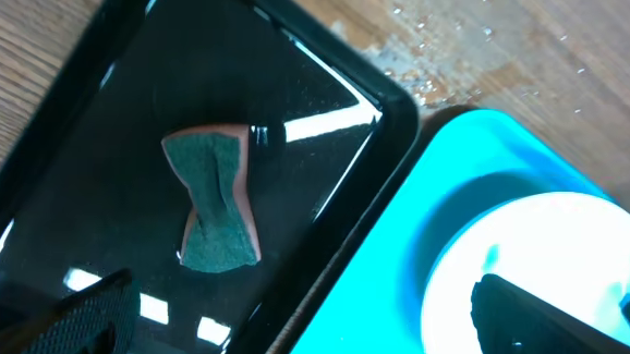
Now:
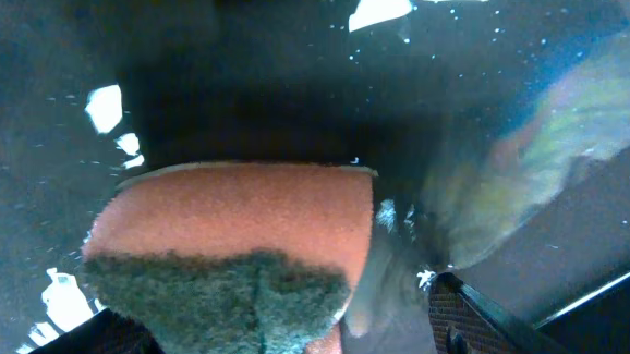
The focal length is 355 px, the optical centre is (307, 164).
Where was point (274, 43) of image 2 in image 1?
[216, 87]
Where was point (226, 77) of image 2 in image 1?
[202, 98]
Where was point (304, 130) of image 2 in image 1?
[227, 113]
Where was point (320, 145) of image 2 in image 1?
[233, 118]
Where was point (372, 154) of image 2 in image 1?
[250, 120]
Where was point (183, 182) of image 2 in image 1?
[190, 128]
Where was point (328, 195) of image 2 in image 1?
[235, 128]
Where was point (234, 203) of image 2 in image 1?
[207, 128]
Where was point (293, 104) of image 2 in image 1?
[223, 105]
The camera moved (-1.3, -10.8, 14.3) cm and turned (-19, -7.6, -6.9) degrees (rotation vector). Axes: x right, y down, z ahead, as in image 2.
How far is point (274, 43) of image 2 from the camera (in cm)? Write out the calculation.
In image 1: (216, 87)
Lens distortion: small
With the camera's turn undone = (216, 87) rotated by (19, 7.6, 6.9) degrees = (274, -57)
Disparity in y = -57 − 43 = -100 px
Pixels from centre = -57 − 164 = -221 px
Depth = (focal length × move down − pixels from centre × move ahead) / disparity = (355 × (-10.8) − (-221) × 14.3) / (-100) = (-3834 − (-3160.3)) / (-100) = -673.7 / (-100) = 6.7 cm
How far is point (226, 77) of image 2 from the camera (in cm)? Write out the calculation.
In image 1: (202, 98)
Lens distortion: small
With the camera's turn undone = (202, 98) rotated by (19, 7.6, 6.9) degrees = (259, -44)
Disparity in y = -44 − 77 = -121 px
Pixels from centre = -44 − 164 = -208 px
Depth = (focal length × move down − pixels from centre × move ahead) / disparity = (355 × (-10.8) − (-208) × 14.3) / (-121) = (-3834 − (-2974.4)) / (-121) = -859.6 / (-121) = 7.1 cm
